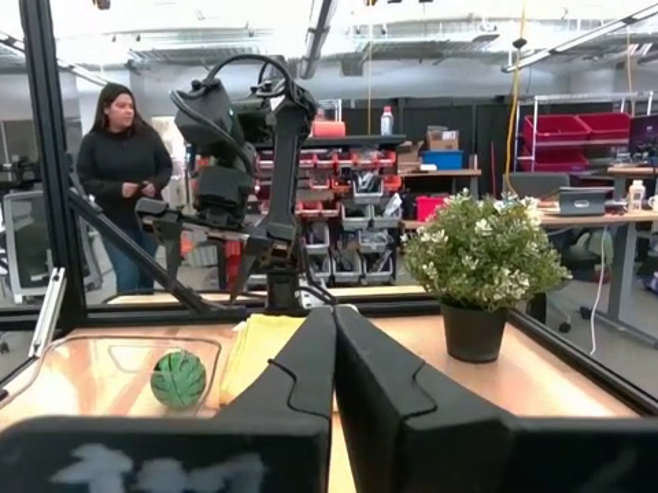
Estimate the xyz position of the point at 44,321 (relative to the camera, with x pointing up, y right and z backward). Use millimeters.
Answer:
(-113, -430, -630)

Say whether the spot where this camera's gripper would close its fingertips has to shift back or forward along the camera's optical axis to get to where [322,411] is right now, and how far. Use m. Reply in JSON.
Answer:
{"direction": "back", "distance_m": 0.050}

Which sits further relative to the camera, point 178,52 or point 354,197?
point 178,52

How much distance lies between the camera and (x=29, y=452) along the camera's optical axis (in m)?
0.03

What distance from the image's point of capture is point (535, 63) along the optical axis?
469.8 centimetres

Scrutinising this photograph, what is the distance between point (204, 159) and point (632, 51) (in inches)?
216.47

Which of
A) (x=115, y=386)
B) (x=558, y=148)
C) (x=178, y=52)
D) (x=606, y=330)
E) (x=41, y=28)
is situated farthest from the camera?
(x=178, y=52)

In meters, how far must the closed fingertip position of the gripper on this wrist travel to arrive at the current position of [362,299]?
0.69

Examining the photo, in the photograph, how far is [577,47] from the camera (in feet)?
15.27

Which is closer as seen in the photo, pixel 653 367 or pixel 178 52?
pixel 653 367

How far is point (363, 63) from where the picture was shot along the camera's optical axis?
14.967 feet

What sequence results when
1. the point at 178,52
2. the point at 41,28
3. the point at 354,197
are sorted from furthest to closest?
1. the point at 178,52
2. the point at 354,197
3. the point at 41,28

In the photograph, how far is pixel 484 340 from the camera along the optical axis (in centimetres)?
57.7

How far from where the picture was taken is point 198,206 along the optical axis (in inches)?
19.46

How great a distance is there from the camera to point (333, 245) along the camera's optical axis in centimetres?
233.5

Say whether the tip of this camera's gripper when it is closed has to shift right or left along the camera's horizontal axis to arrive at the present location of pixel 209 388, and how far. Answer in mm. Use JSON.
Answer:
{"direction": "left", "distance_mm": 144}

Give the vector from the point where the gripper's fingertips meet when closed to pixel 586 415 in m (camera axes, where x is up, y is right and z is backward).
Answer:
(-0.152, 0.258, -0.362)

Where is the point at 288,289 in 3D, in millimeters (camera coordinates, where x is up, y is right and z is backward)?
(-70, -68, -725)

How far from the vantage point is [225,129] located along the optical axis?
0.48 metres

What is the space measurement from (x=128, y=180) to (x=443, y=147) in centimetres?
250.8

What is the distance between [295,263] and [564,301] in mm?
3072

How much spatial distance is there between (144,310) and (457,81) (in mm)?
4536

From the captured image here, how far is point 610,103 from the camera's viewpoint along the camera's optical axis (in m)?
4.38

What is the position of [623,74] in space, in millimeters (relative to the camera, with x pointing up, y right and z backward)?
(1719, 2915, -4703)

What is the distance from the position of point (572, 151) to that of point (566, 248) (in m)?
1.07

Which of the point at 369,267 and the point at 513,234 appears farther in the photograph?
the point at 369,267

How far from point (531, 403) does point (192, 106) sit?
0.49 metres
